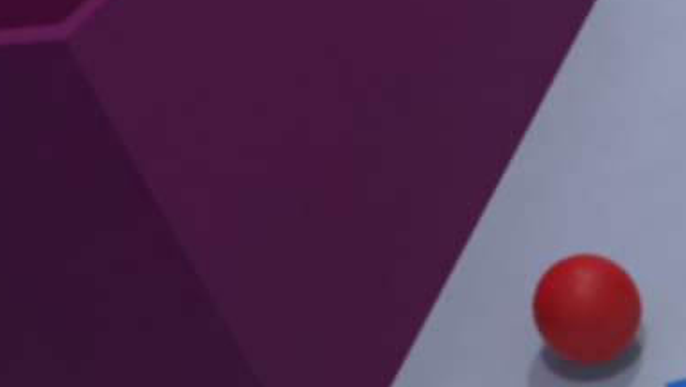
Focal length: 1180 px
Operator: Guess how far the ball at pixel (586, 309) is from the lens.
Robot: about 44.8 centimetres
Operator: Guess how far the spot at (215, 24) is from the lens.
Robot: about 40.5 centimetres
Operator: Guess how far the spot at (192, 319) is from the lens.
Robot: about 42.1 centimetres
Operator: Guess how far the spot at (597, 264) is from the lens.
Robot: about 45.8 centimetres
